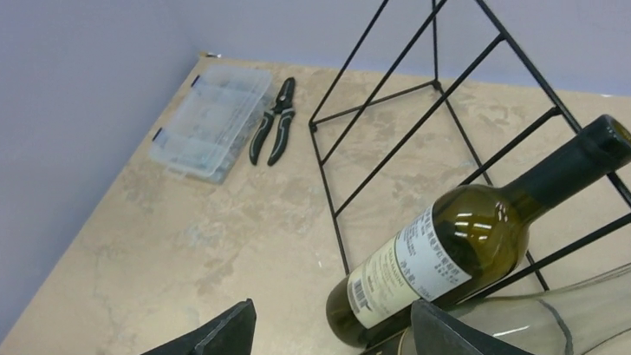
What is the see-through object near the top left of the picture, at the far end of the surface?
A clear plastic box
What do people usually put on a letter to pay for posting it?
A postage stamp
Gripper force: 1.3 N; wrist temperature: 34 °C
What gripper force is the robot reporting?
The robot reports a gripper force of 1.3 N.
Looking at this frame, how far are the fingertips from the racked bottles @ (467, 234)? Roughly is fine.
142 mm
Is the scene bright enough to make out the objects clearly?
Yes, it is well lit
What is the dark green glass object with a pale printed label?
It is a wine bottle.
